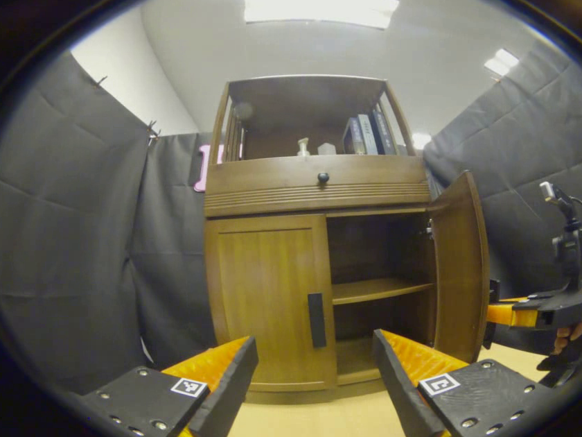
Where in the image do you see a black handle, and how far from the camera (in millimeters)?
(316, 320), 442 millimeters

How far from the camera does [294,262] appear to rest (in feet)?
1.59

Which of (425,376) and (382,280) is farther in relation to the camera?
(382,280)

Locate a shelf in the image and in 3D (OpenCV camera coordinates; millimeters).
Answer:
[378, 290], at (228, 215, 524)

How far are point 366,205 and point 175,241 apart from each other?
39.33 inches

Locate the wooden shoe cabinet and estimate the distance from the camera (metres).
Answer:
[316,187], 0.533 metres

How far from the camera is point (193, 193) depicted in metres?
1.19

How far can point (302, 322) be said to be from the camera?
0.45 metres

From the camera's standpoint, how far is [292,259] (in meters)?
0.49

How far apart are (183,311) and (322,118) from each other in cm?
128.9

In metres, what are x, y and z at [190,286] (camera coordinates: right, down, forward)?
(-0.524, 0.387, 1.017)

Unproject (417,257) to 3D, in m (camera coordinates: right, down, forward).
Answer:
(0.372, 0.131, 0.571)

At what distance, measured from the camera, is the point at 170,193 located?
1.16 metres

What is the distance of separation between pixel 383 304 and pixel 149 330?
3.892 ft

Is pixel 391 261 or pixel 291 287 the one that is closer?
pixel 291 287

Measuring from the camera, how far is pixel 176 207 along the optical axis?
1.15 m

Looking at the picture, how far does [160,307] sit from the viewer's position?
3.082 ft

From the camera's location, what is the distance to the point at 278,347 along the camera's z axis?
17.38 inches

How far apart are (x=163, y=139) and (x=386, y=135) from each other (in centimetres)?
137.1

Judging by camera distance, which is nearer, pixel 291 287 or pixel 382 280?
pixel 291 287
